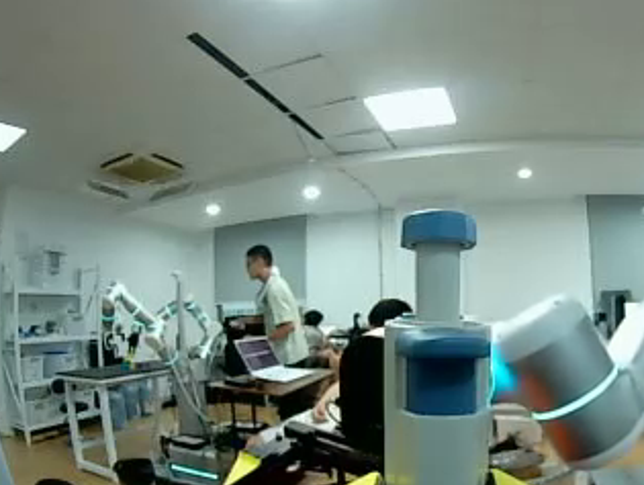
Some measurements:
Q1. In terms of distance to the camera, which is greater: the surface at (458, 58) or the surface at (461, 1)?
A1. surface at (458, 58)

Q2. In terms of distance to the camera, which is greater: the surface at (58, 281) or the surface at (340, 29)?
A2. surface at (58, 281)

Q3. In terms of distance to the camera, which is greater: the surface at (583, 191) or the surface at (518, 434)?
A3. surface at (583, 191)

